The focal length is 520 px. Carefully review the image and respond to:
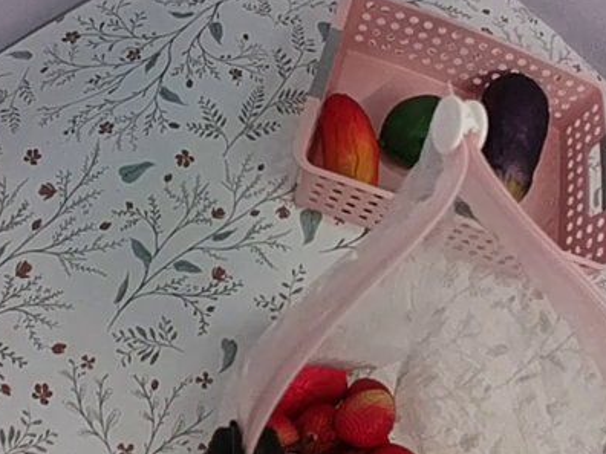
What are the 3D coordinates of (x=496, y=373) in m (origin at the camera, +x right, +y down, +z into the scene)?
(0.170, 0.129, 0.425)

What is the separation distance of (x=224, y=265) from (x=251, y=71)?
0.202 meters

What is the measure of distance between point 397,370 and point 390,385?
14 mm

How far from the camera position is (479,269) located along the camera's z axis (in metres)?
0.454

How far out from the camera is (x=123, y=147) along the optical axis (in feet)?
1.465

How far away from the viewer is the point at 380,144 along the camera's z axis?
46.3 cm

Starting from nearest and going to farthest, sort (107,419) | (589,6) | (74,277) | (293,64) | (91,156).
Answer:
(107,419), (74,277), (91,156), (293,64), (589,6)

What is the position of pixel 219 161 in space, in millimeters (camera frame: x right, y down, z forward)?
(-74, -59, 458)

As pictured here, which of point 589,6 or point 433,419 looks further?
point 589,6

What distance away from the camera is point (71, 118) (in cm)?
44.8

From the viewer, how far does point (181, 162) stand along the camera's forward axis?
1.481 feet

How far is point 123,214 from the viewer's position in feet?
1.392

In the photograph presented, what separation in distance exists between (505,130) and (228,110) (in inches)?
10.15

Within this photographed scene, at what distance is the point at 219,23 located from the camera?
517mm

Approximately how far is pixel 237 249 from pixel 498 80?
296 mm

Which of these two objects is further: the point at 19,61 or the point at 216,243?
the point at 19,61

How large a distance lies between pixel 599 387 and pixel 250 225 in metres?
0.372

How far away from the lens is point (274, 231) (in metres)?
0.443

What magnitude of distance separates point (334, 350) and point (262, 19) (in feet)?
1.149

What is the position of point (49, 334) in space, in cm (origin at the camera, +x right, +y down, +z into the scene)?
(-20.0, 8.9, 37.7)

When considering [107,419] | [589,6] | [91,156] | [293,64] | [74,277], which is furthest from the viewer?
[589,6]

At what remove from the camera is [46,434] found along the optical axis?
0.348 meters

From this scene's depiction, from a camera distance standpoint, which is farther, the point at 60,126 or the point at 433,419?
the point at 60,126
